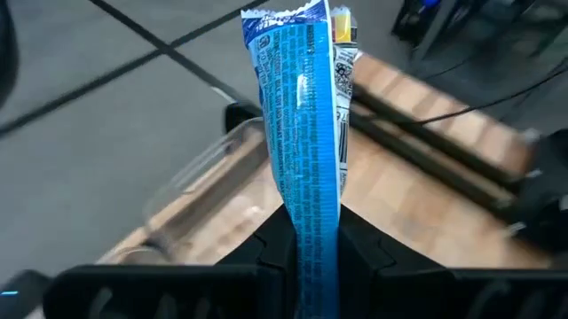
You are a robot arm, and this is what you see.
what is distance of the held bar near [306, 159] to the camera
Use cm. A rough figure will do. 8
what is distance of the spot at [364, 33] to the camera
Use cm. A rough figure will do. 209
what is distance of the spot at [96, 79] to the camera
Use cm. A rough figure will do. 162
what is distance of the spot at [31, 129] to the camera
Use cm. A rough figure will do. 140
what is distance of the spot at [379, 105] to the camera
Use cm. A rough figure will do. 46
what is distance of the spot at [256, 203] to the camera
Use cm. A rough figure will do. 36
